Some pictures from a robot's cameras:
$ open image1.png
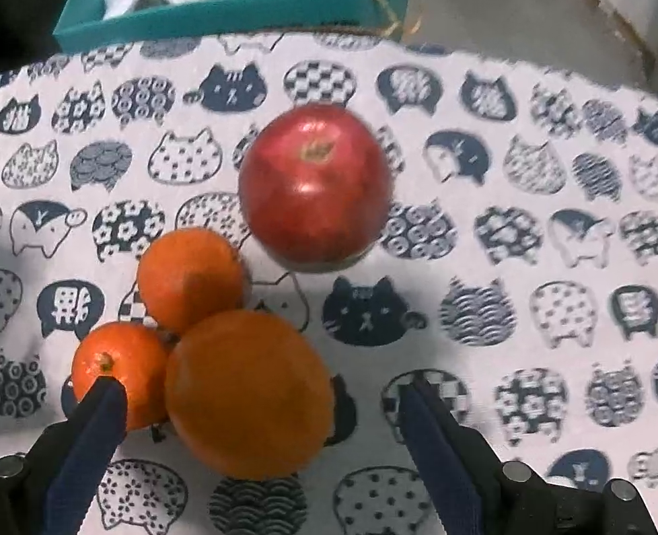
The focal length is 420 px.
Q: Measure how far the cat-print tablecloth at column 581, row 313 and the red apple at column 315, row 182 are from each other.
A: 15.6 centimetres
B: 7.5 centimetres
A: A
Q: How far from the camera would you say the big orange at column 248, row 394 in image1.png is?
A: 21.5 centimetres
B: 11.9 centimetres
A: B
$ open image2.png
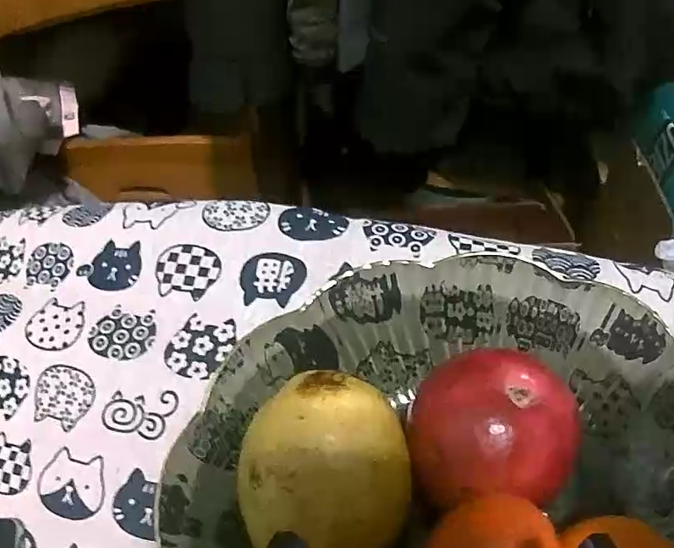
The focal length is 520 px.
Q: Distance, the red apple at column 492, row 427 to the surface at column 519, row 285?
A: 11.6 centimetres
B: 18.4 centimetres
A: A
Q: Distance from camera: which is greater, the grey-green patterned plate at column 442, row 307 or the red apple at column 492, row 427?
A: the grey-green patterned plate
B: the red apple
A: A
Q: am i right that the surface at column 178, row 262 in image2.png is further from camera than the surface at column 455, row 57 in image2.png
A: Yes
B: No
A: B
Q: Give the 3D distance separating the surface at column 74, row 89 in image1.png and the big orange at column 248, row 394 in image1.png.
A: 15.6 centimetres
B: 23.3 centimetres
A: B
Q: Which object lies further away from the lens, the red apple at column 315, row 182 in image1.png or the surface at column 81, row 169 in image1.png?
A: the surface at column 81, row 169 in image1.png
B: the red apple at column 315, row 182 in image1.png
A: A
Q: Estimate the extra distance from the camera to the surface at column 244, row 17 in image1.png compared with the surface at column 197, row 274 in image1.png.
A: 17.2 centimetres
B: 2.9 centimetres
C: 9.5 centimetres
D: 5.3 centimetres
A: A
